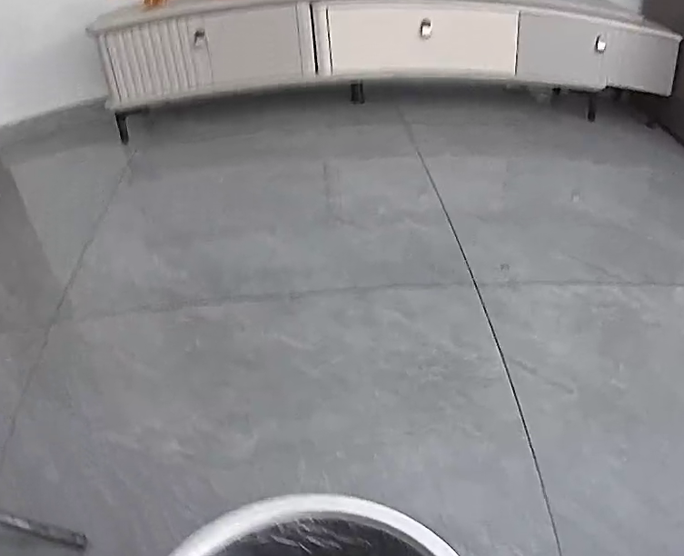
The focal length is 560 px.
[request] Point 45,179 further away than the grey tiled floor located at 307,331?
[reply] yes
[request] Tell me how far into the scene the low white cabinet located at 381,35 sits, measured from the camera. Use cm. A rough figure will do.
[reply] 152
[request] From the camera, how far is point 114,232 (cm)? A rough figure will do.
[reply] 122
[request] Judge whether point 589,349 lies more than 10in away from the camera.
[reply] yes
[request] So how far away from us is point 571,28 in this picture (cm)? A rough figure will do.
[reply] 150
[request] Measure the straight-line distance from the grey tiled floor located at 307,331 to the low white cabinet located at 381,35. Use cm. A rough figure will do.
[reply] 102
